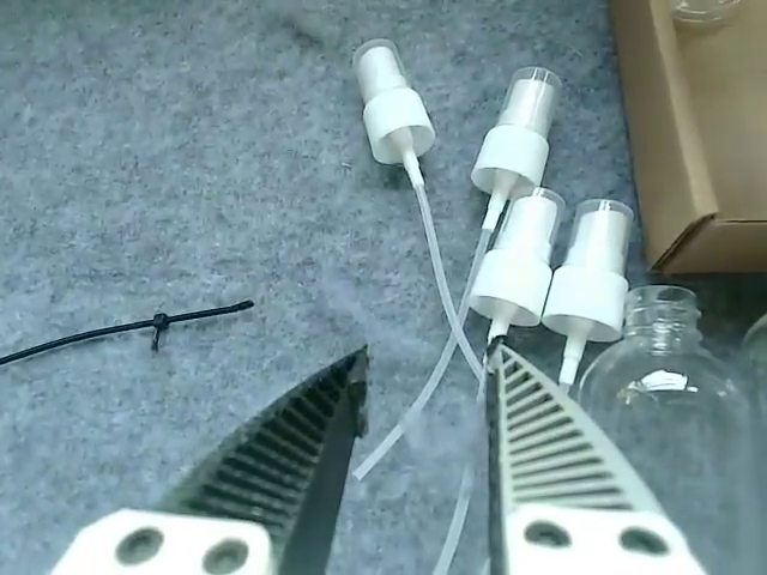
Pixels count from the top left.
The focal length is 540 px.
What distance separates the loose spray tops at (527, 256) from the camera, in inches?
roughly 6.5 in
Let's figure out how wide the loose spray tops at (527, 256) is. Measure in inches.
roughly 0.7 in
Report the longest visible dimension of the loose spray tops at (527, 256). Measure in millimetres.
roughly 46 mm
